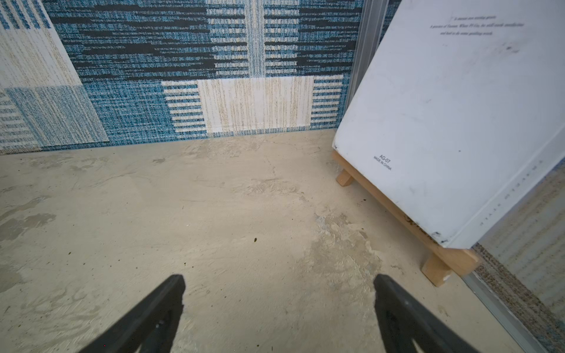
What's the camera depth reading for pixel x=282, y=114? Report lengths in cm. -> Roughly 47.6 centimetres.
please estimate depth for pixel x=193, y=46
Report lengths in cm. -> Roughly 37.7 centimetres.
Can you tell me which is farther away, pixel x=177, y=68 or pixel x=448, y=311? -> Pixel x=177, y=68.
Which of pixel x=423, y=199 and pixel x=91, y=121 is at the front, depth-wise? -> Pixel x=423, y=199.
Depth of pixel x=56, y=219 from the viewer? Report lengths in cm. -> Roughly 26.3 centimetres.
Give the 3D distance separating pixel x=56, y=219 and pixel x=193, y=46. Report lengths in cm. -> Roughly 33.3 centimetres.
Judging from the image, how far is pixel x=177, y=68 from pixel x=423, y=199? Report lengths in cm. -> Roughly 44.9 centimetres.
